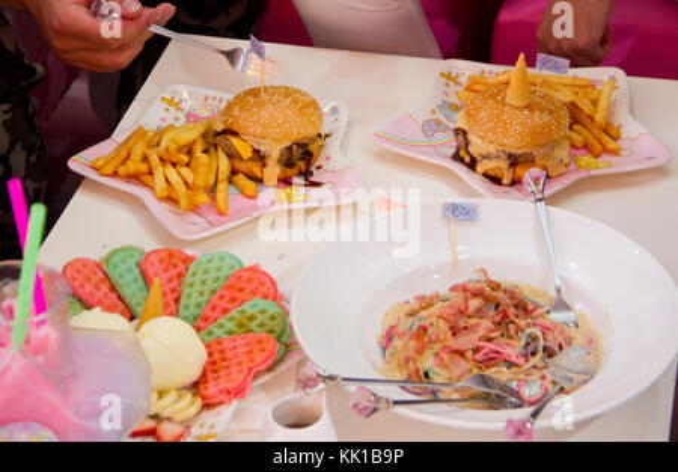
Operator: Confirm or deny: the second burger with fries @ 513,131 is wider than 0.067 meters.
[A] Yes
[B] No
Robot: [A]
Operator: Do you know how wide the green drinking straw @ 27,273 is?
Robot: 0.008 meters
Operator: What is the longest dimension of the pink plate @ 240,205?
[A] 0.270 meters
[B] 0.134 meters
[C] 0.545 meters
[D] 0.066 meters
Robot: [A]
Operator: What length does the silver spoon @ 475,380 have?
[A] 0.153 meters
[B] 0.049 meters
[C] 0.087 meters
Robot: [A]
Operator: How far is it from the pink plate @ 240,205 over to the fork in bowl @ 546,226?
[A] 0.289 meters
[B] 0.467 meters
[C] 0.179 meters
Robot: [A]
